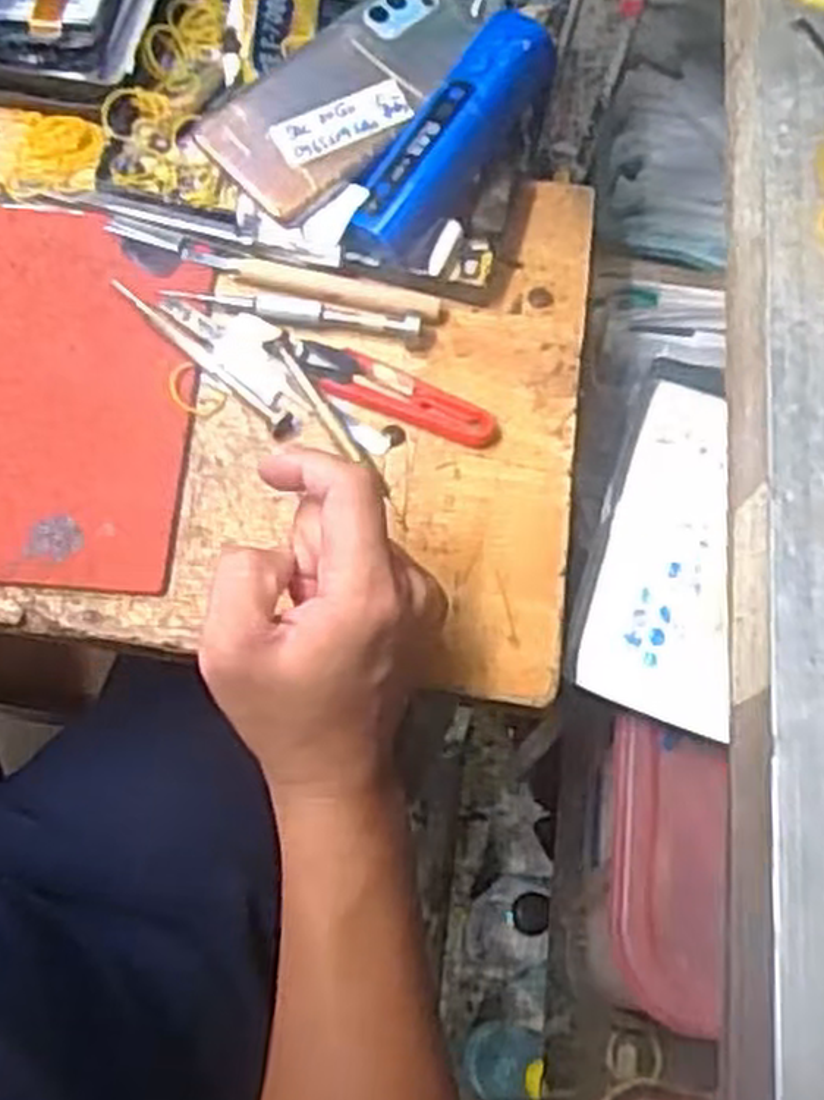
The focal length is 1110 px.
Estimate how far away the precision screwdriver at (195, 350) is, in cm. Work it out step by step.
Edges: (114, 279), (295, 433)
True span parallel to the image plane: about 11.2 cm
Span in the image = sqrt((295 - 114)^2 + (433 - 279)^2) = 238 px
Distance = focal length * true span / span in the image = 1110 * 11.2 / 238 = 52.2 cm
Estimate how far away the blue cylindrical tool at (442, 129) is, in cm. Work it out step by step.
Edges: (545, 28), (359, 262)
True span parallel to the image plane: about 14.8 cm
Span in the image = sqrt((545 - 359)^2 + (262 - 28)^2) = 299 px
Distance = focal length * true span / span in the image = 1110 * 14.8 / 299 = 54.9 cm
